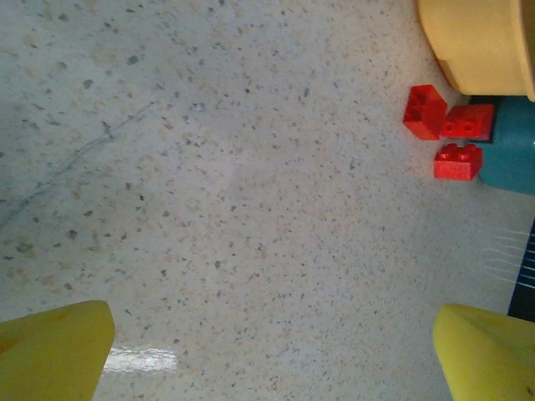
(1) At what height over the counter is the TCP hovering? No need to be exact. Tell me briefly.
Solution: The tips are 67 mm up.
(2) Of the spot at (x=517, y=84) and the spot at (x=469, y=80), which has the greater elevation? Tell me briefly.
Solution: The spot at (x=517, y=84) is higher.
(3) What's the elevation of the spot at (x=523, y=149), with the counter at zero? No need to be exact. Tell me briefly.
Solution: It's 56 mm up.
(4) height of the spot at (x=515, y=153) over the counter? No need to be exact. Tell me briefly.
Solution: Its height is 49 mm.
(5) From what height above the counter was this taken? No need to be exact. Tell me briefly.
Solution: It's 130 mm up.
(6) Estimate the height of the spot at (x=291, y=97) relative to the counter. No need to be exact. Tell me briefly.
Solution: Its height is 0 mm.
